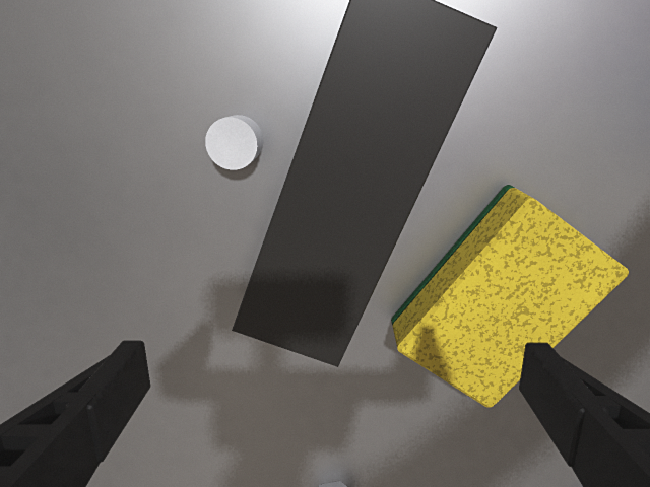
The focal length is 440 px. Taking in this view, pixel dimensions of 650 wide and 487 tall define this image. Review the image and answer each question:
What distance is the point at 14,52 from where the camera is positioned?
0.210 m

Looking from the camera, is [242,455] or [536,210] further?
[242,455]

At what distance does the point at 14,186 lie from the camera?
23.3 centimetres

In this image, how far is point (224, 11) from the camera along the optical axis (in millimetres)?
202

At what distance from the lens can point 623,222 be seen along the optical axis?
22.9cm

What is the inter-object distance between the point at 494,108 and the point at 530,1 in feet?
0.153

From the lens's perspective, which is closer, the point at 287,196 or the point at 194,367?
the point at 287,196

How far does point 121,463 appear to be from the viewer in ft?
0.966

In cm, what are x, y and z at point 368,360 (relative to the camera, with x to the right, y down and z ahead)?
(2.6, 7.0, 26.2)

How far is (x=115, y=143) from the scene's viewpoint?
22.4 centimetres

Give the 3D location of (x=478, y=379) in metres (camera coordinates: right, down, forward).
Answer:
(0.079, 0.070, 0.227)

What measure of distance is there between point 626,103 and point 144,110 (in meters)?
0.232

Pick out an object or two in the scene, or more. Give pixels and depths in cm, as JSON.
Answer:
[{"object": "cap", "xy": [234, 141], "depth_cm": 20.4}, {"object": "block", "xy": [359, 169], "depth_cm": 19.2}, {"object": "sponge", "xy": [503, 295], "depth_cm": 21.0}]

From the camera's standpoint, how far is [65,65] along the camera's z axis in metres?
0.212

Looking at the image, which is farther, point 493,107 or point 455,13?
point 493,107

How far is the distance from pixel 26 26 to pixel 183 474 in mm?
275

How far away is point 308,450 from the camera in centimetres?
28.6

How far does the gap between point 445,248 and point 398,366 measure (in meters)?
0.078
